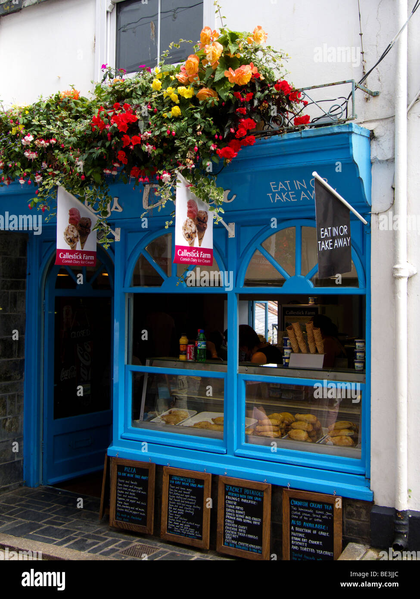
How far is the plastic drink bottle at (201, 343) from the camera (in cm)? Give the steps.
Edge pixels: (201, 329), (200, 361)
Real size ≈ 35.1 cm
Size in the image = √((201 - 200)² + (361 - 329)²) = 32 px
Focal length ≈ 540 px
Distance = focal length · real size / size in the image = 540 · 35.1 / 32 = 592.3 cm
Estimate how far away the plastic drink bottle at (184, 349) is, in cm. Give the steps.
Edge pixels: (183, 334), (183, 360)
Real size ≈ 28.7 cm
Size in the image = 360 - 334 = 26 px
Distance = focal length · real size / size in the image = 540 · 28.7 / 26 = 596.1 cm
